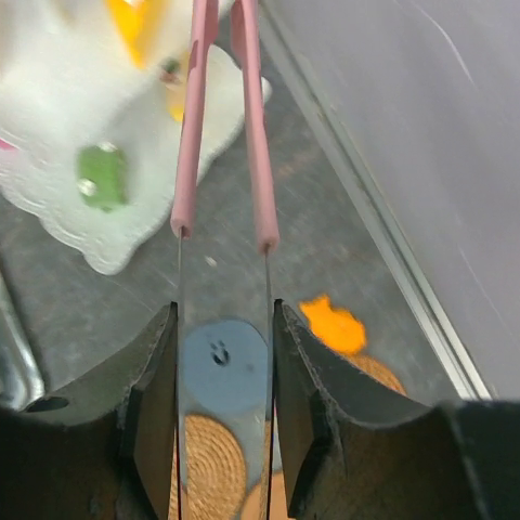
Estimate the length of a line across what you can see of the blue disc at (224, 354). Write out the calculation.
Actual size ≈ 8.4 cm
Opposite edges: (224, 320), (224, 415)
Apparent size = 415 − 320 = 95 px
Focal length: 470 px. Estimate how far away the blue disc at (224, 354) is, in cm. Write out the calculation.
Distance from the camera = focal length × actual size ÷ apparent size = 470 × 8.4 ÷ 95 = 41.6 cm
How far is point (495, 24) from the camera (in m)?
0.263
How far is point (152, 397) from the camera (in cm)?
9.4
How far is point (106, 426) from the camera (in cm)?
6.2
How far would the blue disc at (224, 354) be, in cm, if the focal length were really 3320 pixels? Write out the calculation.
Distance from the camera = focal length × actual size ÷ apparent size = 3320 × 8.4 ÷ 95 = 293.6 cm
